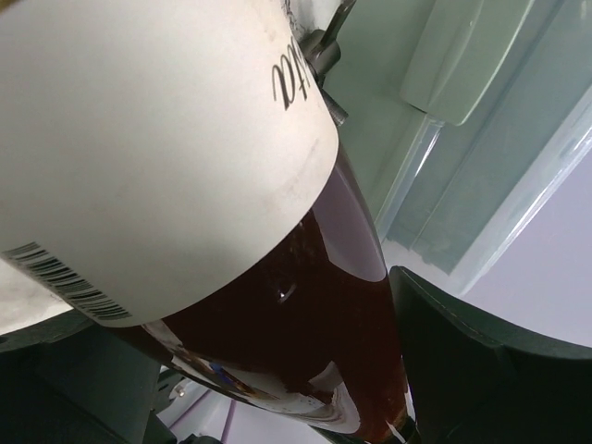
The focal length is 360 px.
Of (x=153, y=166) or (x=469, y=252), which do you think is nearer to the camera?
(x=153, y=166)

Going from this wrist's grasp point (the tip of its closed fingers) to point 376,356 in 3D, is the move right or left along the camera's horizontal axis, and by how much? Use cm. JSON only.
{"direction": "right", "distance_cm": 3.1}

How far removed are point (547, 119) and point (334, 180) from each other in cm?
25.5

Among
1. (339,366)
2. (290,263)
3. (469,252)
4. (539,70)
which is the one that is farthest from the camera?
(469,252)

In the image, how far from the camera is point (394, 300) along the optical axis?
13.7 centimetres

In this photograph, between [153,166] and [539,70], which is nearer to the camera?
[153,166]

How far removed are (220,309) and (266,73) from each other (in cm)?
4.7

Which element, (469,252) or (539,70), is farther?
(469,252)

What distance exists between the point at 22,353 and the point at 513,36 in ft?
0.92

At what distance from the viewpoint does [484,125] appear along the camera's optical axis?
0.29 meters

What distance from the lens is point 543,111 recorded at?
10.21 inches

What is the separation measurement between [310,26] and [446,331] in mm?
267

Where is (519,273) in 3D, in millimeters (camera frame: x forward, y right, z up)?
(498, 306, -65)

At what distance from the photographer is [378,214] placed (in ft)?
1.12

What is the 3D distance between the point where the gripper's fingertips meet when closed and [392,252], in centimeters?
25.6

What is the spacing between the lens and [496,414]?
68 millimetres

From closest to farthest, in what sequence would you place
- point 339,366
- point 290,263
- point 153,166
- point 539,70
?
1. point 153,166
2. point 290,263
3. point 339,366
4. point 539,70

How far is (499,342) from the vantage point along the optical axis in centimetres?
7.1

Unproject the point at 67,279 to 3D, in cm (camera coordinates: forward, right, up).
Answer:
(6.3, -4.1, -0.9)

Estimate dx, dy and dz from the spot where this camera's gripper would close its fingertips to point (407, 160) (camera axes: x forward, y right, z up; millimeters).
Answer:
(152, 97, 74)

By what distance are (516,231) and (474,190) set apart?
49 millimetres

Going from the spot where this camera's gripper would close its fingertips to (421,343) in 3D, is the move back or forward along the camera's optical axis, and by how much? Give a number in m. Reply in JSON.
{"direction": "back", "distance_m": 0.040}

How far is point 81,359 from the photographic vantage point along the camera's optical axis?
0.271 feet

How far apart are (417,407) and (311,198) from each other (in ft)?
0.26

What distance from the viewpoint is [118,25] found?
0.05m

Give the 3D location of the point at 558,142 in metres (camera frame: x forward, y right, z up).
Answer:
(0.261, 0.189, 0.061)

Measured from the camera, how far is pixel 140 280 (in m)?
0.07
